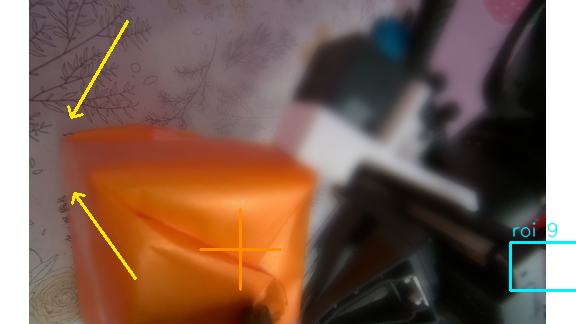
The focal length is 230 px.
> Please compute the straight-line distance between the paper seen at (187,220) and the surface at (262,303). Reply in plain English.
Roughly 4.4 centimetres.
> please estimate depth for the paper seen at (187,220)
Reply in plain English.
The depth is 6.4 centimetres.
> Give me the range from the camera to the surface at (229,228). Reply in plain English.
Approximately 7.1 centimetres.
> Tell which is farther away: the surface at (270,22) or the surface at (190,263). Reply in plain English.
The surface at (270,22), I'd say.
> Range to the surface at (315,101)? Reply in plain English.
Around 9.1 centimetres.
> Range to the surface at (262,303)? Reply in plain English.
The camera is 8.3 centimetres from the surface at (262,303).
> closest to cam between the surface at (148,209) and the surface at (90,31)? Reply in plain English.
The surface at (148,209) sits closer.
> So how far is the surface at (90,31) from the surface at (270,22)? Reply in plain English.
That's roughly 15.9 centimetres.
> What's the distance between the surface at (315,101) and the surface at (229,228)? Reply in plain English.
My estimate is 5.4 centimetres.
